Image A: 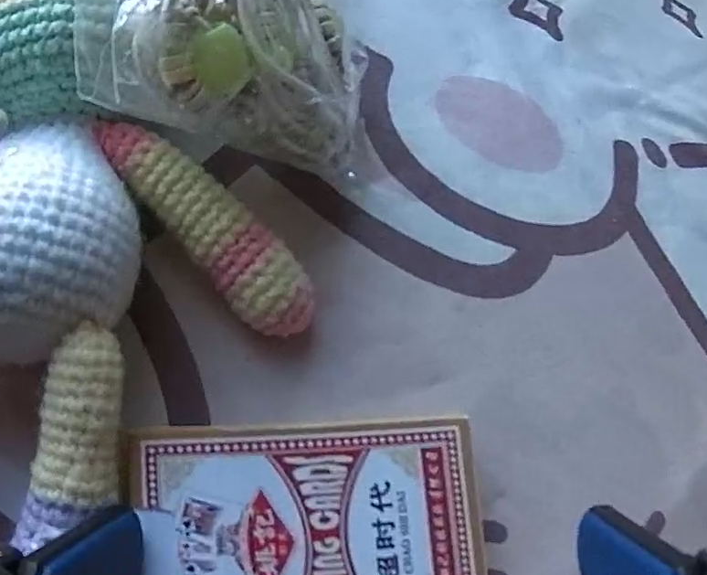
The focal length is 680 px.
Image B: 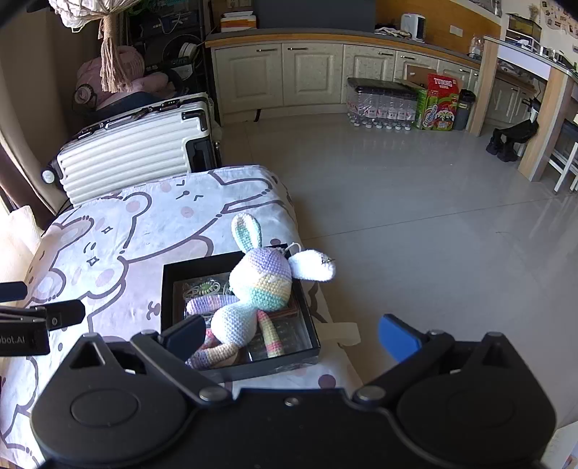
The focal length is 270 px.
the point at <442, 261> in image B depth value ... 68.4 centimetres.
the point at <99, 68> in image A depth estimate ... 16.2 centimetres.
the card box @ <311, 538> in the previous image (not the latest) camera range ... 15.6 centimetres.
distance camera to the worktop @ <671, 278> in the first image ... 23.4 centimetres.
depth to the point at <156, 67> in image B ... 90.6 centimetres.
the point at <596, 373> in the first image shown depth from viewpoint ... 21.1 centimetres.
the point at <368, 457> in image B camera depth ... 3.7 centimetres.
